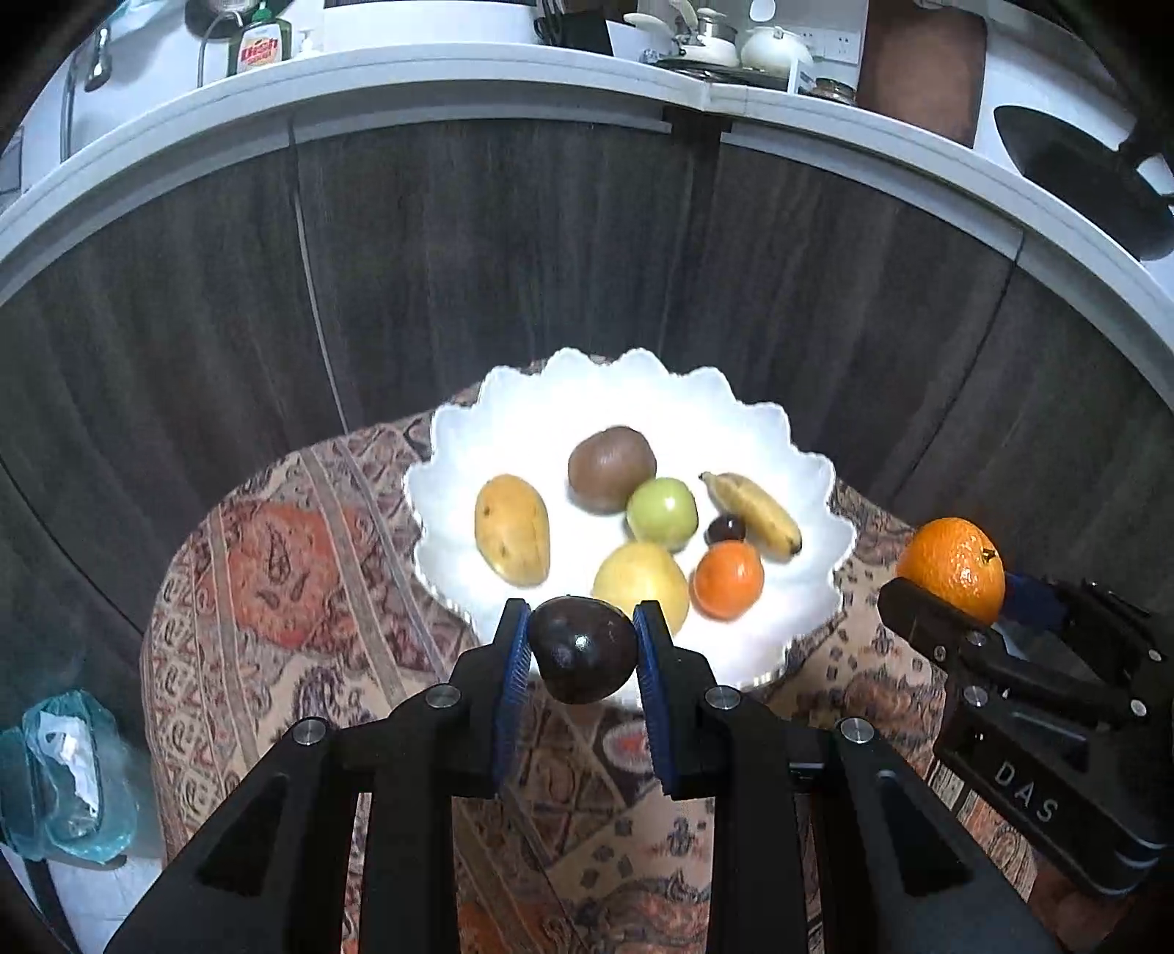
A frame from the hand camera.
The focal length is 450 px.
To drag the paisley cloth seen at 291,607 toward the centre of the photo, which way should it be pulled, right or left?
right
If the camera rolled a full turn around its lens axis, which side of the image would the paisley cloth seen at 291,607 be on, right or left?
left
